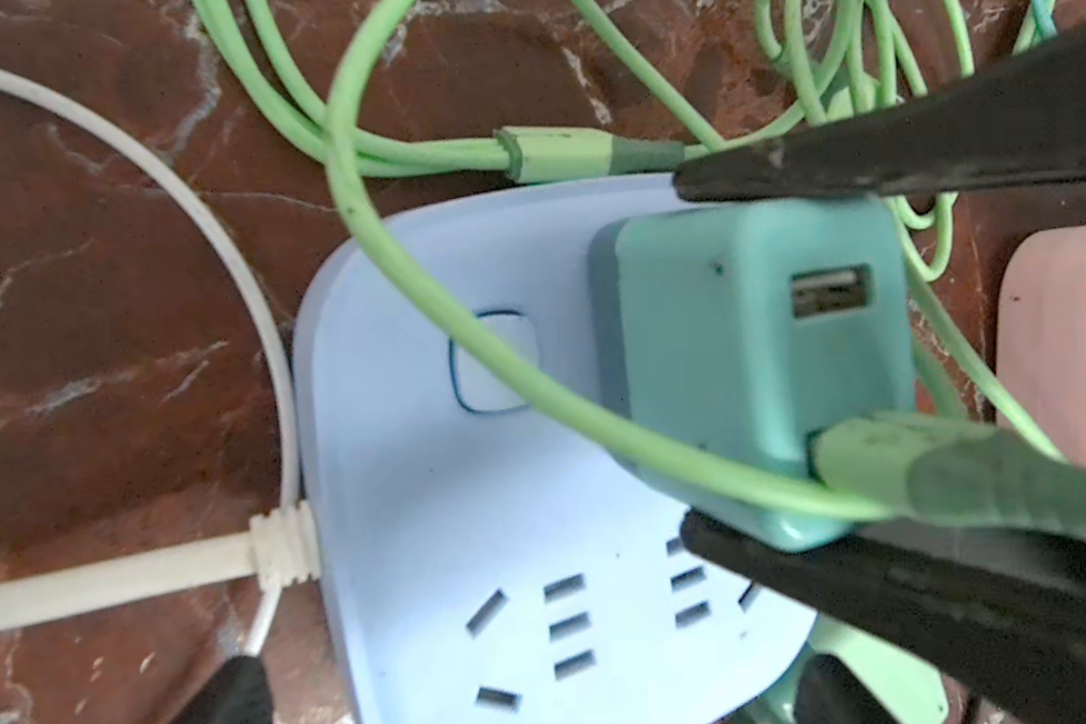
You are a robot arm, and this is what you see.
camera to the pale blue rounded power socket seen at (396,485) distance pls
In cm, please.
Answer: Around 12 centimeters.
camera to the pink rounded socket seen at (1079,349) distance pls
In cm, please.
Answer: Around 20 centimeters.
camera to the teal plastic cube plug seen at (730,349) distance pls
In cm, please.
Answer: Around 9 centimeters.
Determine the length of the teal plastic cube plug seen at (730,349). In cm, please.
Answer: I'd say 5 centimeters.
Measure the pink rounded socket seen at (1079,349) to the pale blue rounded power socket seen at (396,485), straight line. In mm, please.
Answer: Looks like 184 millimeters.
